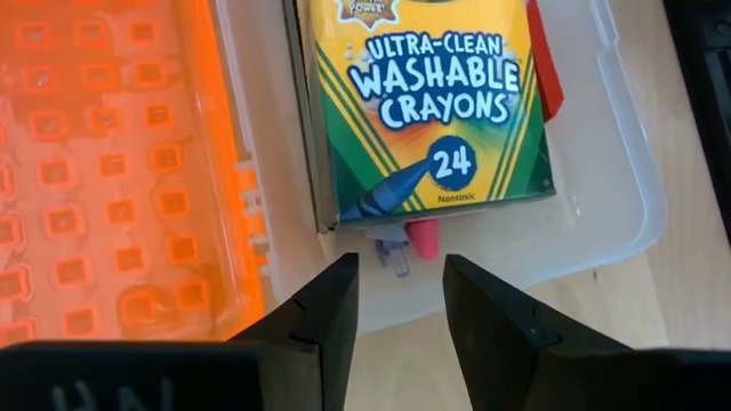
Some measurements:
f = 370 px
side offset from the gripper to the yellow-green crayon box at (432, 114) (inches) ... 0.4 to the right
the yellow-green crayon box z-depth (inches) ... 4.5
